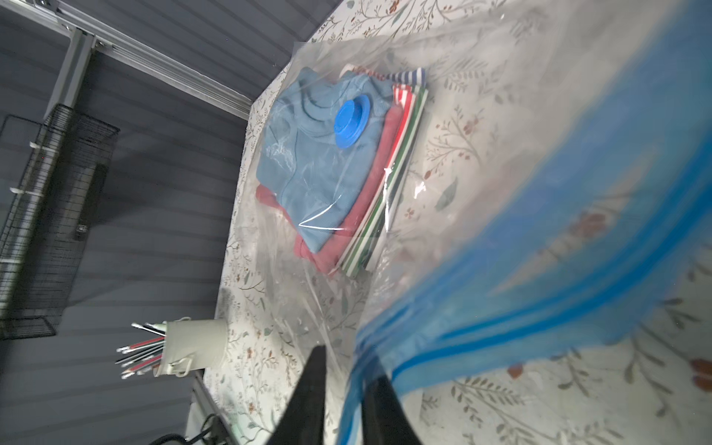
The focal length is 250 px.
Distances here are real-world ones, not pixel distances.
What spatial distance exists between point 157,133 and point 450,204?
730mm

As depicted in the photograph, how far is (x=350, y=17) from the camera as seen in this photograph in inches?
15.72

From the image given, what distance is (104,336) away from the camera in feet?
1.811

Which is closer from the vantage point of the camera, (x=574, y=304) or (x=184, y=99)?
(x=574, y=304)

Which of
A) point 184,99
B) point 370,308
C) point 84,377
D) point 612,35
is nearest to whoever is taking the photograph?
point 612,35

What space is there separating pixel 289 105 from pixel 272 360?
361 millimetres

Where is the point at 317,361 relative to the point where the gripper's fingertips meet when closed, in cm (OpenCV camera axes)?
(-1.0, -0.6, -1.1)

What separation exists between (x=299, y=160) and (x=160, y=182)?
0.512 m

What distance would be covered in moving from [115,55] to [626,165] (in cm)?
89.6

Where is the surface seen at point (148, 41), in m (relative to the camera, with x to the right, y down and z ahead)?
(-0.475, -0.398, 0.600)

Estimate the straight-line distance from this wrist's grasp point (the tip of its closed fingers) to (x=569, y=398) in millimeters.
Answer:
139

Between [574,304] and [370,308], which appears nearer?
[574,304]

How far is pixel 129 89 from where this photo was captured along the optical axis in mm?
604

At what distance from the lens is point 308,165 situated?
30.0cm

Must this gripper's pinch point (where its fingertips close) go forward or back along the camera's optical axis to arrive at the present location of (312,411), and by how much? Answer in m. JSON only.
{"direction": "back", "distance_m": 0.030}

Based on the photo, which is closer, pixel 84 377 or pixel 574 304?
pixel 574 304

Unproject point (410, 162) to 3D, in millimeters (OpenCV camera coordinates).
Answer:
(64, -51, 244)

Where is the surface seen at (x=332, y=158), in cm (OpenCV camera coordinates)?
(-1.4, -5.9, 26.5)

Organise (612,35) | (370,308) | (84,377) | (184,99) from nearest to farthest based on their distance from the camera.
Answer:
(612,35)
(370,308)
(84,377)
(184,99)

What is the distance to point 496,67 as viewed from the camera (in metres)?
0.204

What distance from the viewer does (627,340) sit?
0.127 meters

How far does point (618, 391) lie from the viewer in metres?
0.126

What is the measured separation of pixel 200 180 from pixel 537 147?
740 millimetres

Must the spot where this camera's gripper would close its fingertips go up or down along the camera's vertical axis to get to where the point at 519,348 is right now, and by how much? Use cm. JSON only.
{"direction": "down", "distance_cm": 2.7}

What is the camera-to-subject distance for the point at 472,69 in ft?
0.721

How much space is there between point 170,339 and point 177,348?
0.021 m

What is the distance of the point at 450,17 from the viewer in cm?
24.8
